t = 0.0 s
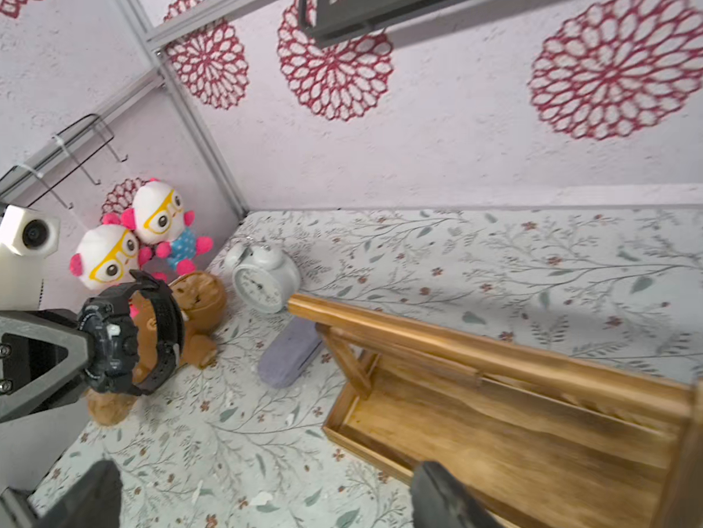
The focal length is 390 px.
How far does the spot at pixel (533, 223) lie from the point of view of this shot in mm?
Roughly 643 mm
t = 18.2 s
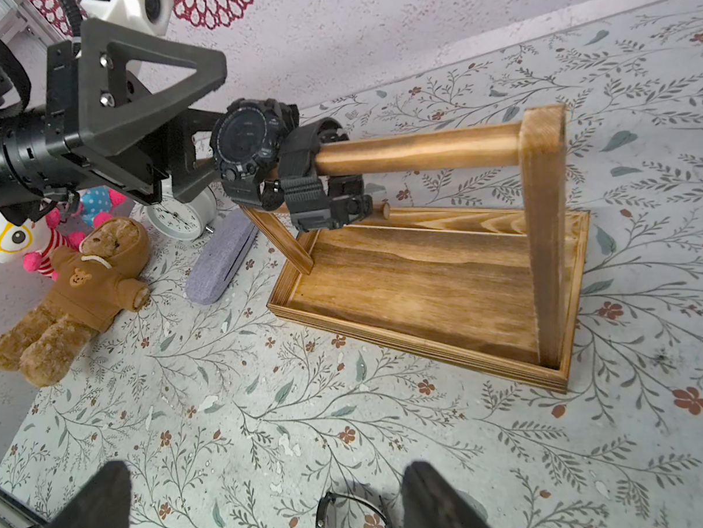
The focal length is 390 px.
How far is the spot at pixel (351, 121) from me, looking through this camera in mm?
Roughly 651 mm
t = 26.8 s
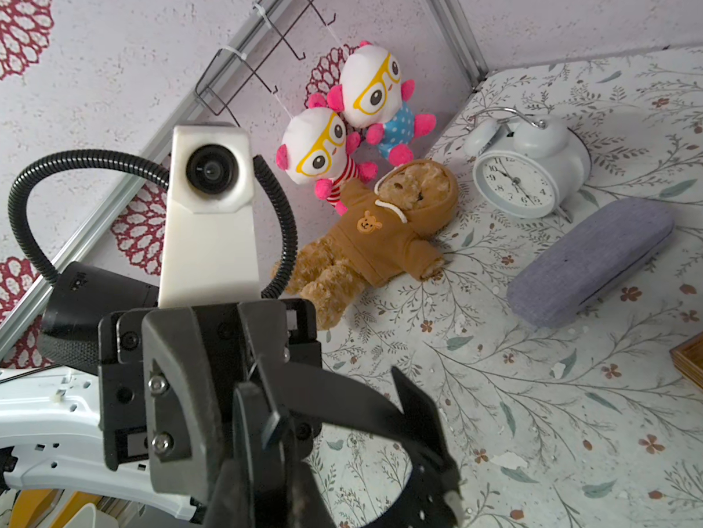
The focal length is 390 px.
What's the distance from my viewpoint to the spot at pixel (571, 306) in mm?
Roughly 446 mm
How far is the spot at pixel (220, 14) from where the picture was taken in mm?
Roughly 567 mm
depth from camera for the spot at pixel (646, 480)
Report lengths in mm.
Roughly 361 mm
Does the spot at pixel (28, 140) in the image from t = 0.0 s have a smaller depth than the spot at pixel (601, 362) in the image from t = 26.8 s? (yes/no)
No
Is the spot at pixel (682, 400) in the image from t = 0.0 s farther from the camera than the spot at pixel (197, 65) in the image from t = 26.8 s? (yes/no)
No
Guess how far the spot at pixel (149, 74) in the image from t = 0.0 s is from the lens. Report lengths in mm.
Roughly 744 mm
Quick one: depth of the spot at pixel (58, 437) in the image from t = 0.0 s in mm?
Roughly 643 mm
